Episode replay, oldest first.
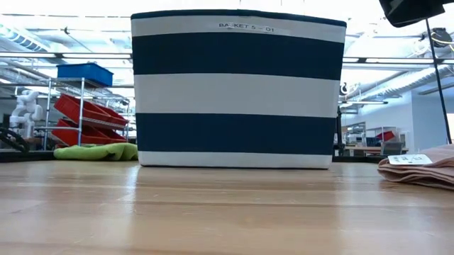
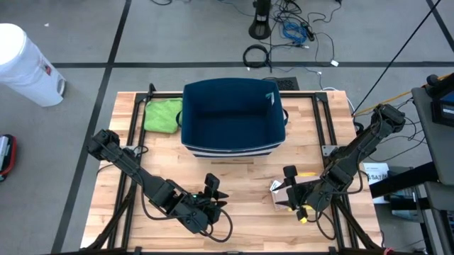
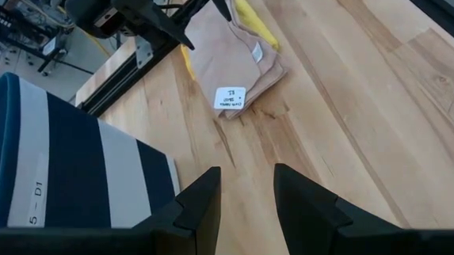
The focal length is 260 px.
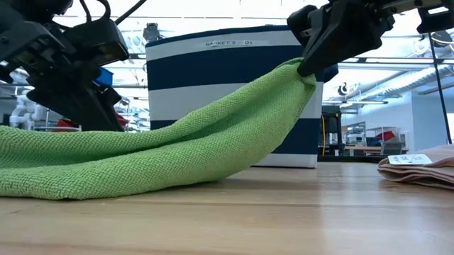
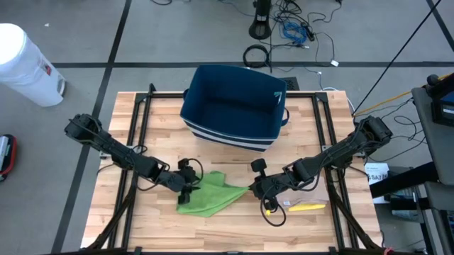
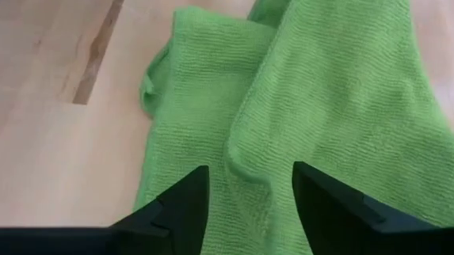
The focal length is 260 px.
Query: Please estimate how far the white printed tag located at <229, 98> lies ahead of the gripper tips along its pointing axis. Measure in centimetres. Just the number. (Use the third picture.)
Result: 29.0
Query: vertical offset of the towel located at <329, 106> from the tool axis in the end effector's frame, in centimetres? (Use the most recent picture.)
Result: up 1.9
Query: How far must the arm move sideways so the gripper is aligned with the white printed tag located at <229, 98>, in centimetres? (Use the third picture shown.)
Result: left 0.9
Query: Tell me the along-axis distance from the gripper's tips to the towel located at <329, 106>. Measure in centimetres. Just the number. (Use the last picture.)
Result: 4.7
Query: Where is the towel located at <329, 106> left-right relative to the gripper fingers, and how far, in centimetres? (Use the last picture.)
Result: right 4.8
